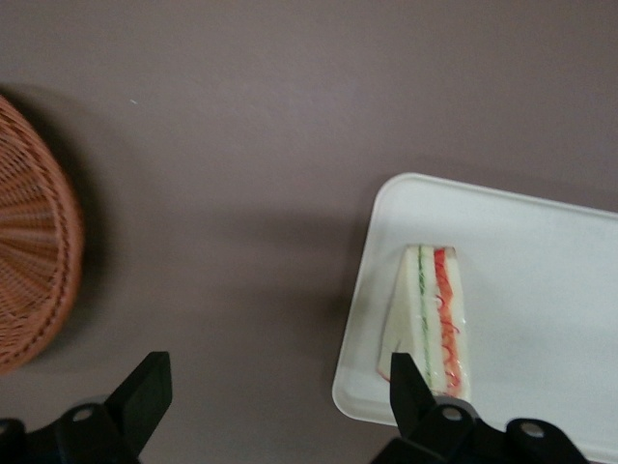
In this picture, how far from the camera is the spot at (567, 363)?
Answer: Roughly 15.4 in.
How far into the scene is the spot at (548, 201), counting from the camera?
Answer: I'd say 13.9 in.
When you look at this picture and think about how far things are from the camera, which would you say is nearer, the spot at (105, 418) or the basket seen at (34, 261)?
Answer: The spot at (105, 418) is nearer.
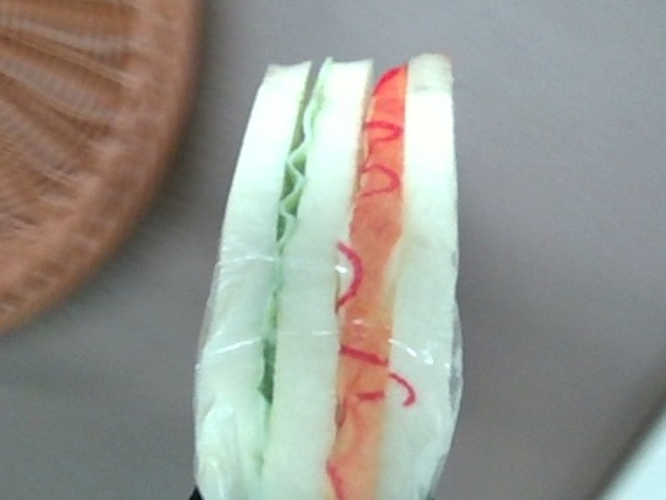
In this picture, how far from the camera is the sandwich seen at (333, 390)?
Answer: Roughly 4.8 in.
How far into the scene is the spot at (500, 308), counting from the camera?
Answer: I'd say 12.4 in.
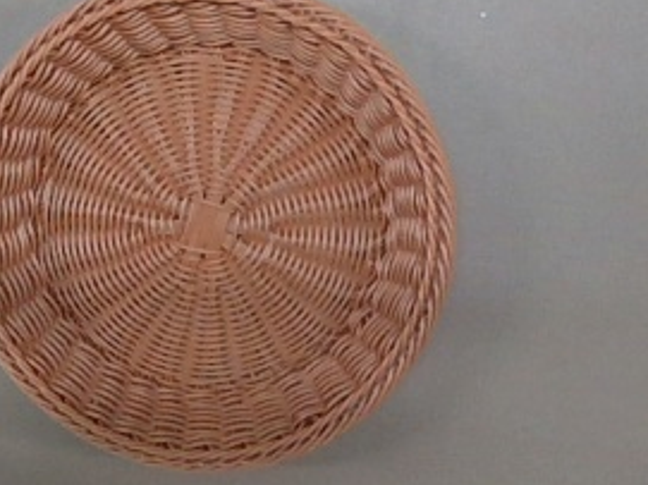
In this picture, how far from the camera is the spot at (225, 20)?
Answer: Roughly 21.2 in.
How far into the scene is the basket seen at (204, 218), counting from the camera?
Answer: I'd say 22.8 in.
